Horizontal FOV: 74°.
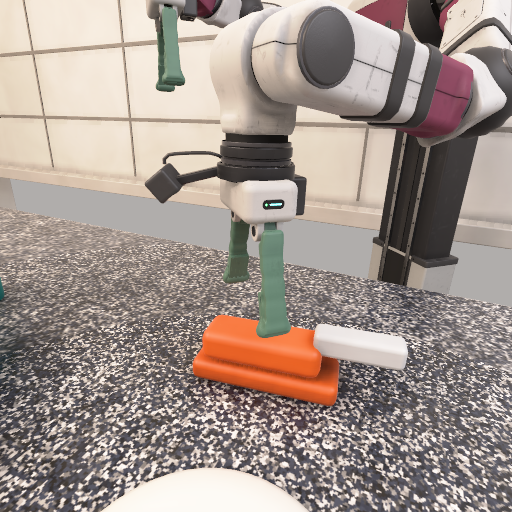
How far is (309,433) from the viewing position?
32.2 centimetres

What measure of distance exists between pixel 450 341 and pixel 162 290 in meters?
0.448

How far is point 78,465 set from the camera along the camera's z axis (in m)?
0.285

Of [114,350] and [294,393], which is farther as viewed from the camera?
[114,350]

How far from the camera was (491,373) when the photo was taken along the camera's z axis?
409 millimetres

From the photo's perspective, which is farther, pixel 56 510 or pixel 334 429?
pixel 334 429

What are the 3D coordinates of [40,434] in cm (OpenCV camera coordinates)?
(-19.7, 16.3, 31.2)

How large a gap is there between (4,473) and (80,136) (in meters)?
1.815

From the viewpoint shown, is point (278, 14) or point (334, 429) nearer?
point (278, 14)

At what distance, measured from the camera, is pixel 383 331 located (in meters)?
0.488

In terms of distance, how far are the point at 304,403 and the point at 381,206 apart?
102.2 centimetres

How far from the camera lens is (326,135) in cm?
123.9

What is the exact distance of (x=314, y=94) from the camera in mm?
220

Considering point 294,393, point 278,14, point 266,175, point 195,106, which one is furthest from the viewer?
point 195,106

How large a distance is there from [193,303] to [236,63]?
382mm

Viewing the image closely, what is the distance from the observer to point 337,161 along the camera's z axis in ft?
4.104

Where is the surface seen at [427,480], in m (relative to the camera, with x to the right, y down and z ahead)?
(0.141, 0.185, 0.282)

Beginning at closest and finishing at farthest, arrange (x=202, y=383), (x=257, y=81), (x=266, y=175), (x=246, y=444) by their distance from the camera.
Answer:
(x=257, y=81)
(x=266, y=175)
(x=246, y=444)
(x=202, y=383)

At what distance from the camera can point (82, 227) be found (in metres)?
0.920

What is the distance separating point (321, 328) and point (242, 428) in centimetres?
12.3

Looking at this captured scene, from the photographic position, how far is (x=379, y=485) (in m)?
0.277

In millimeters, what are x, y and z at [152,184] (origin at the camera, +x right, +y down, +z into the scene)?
(-89, -62, 294)

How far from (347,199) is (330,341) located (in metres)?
1.019
